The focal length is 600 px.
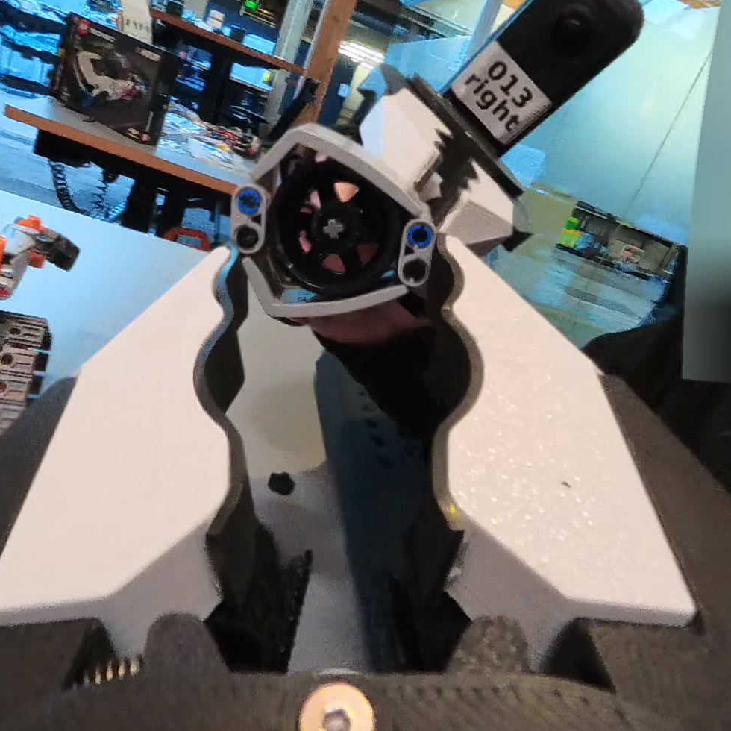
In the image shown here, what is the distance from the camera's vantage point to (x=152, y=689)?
0.176 feet

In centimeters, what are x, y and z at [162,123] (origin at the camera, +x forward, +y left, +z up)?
(163.5, 58.5, 70.4)

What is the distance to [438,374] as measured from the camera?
110mm

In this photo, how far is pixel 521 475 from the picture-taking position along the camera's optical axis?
7.8cm

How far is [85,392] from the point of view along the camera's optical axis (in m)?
0.088

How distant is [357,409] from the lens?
1.440 feet

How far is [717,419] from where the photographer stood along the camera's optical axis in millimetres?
324

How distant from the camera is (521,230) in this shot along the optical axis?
0.700ft

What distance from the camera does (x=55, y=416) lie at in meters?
0.084

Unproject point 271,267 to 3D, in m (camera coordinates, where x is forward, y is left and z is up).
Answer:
(0.143, 0.023, 0.025)

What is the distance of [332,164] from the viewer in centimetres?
13.3
